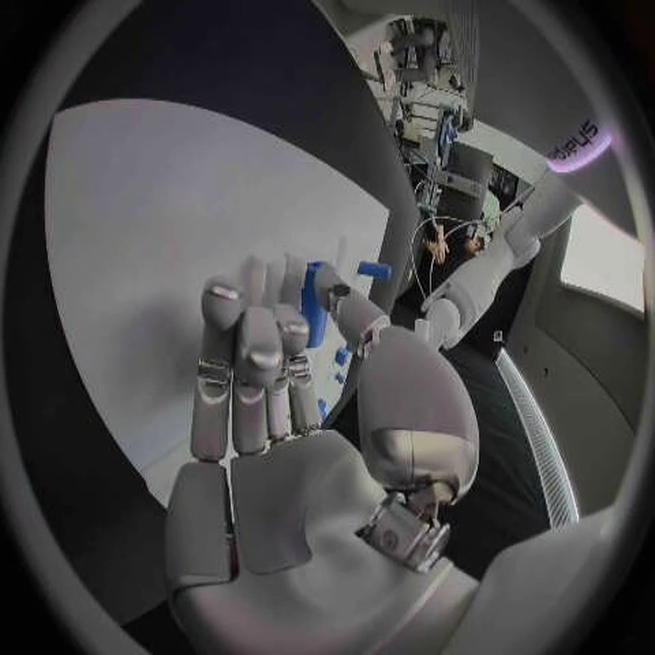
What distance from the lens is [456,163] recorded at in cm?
86.6

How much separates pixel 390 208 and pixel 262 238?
28.4 cm

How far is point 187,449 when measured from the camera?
120mm

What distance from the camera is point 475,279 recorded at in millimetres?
338

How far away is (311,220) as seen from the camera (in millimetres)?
151

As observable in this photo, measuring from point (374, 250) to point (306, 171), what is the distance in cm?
19.9

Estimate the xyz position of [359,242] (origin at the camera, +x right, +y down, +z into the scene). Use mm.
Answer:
(50, -93, 240)

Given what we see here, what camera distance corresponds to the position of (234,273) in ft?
0.37

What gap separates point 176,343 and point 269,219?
91 mm

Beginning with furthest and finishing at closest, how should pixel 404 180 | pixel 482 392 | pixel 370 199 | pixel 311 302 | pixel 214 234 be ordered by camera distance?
pixel 482 392 > pixel 404 180 > pixel 370 199 > pixel 311 302 > pixel 214 234

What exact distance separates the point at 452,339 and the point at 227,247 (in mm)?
439

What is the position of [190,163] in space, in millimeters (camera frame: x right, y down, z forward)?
(-68, -67, 65)

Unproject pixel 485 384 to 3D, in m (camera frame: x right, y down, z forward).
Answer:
(1.866, 0.535, 1.584)

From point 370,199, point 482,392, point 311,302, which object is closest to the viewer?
point 311,302

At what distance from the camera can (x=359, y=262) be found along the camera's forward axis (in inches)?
10.23

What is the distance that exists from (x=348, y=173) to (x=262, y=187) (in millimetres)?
110

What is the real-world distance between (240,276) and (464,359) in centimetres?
265.3

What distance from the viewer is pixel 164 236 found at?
6.9 centimetres

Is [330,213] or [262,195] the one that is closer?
[262,195]

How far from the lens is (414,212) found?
0.48 meters

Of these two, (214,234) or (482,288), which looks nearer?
(214,234)

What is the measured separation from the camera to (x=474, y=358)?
204.5 centimetres

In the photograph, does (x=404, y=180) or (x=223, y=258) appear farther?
(x=404, y=180)
